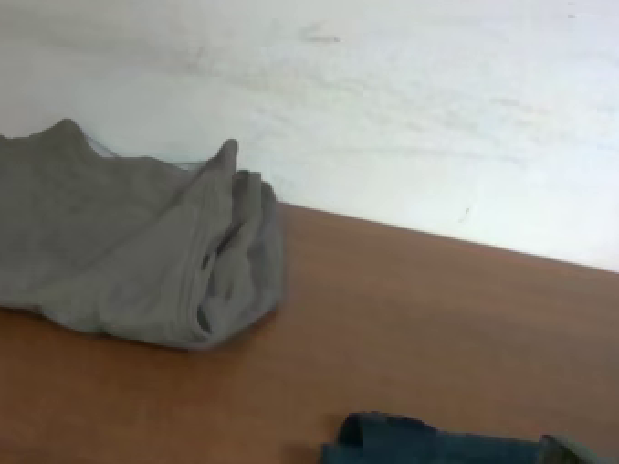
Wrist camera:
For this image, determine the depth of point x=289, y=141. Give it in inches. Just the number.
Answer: 24.2
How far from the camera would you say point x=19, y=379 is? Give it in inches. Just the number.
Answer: 13.0
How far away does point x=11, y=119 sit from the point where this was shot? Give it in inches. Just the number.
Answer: 24.6
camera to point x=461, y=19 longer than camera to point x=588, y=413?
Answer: Yes.
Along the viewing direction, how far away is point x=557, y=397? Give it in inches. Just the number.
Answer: 17.0
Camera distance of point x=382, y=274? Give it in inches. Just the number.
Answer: 21.4
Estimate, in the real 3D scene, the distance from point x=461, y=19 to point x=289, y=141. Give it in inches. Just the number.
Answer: 7.6
